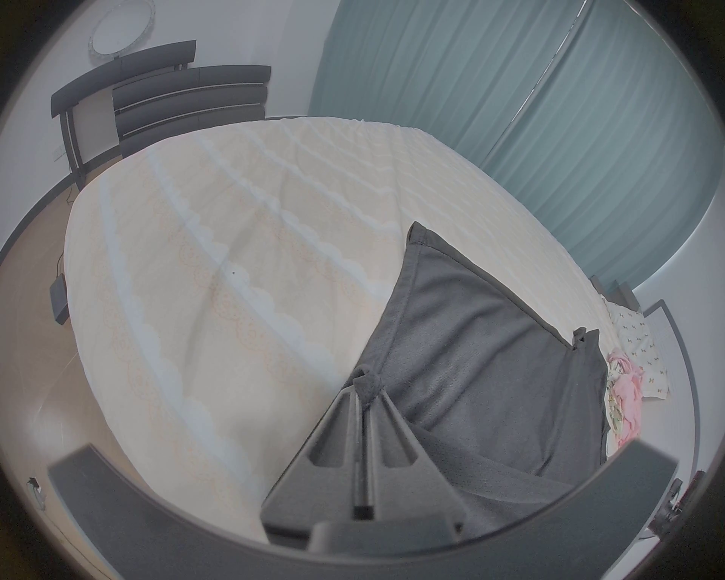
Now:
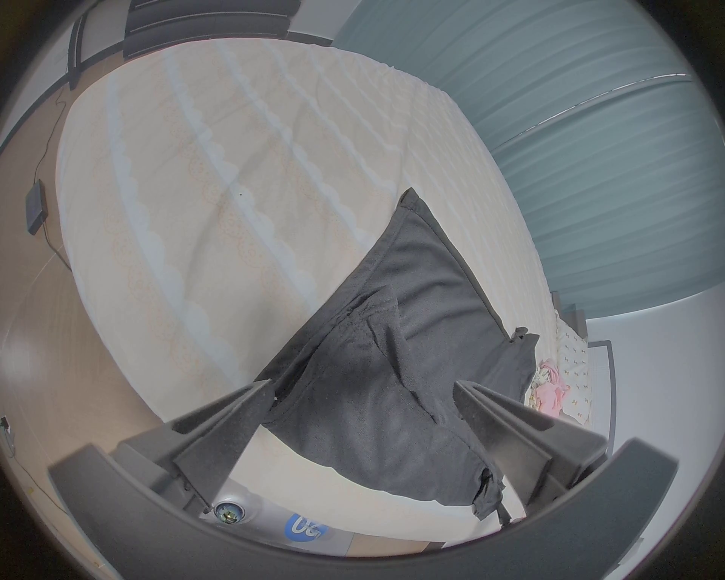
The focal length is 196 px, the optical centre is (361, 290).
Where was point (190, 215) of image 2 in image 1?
[183, 302]
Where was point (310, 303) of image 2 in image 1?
[330, 380]
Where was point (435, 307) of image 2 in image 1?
[483, 343]
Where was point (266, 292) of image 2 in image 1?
[274, 377]
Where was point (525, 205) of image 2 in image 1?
[530, 204]
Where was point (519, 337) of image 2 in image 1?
[580, 340]
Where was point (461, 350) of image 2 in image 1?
[527, 383]
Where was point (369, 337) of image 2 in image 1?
[416, 404]
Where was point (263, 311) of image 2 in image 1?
[273, 400]
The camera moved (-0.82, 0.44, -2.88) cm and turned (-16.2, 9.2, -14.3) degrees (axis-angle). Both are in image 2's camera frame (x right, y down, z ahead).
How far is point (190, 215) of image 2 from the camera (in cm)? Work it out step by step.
In image 1: (183, 302)
Lens distortion: too large to triangulate
Estimated depth ≈ 10.8 cm
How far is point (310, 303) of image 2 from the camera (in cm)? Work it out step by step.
In image 1: (330, 380)
Lens distortion: small
With the camera's turn undone = (330, 380) rotated by (16.2, -9.2, 14.3) degrees = (286, 308)
Shift in x = 286 − 310 = -24 px
Pixels from centre = 286 − 361 = -75 px
Depth = (focal length × move right − pixels from centre × move ahead) / shift = (196 × (-0.82) − (-75) × (-2.88)) / (-24) = (-160.72 − 216) / (-24) = -376.72 / (-24) = 15.7 cm
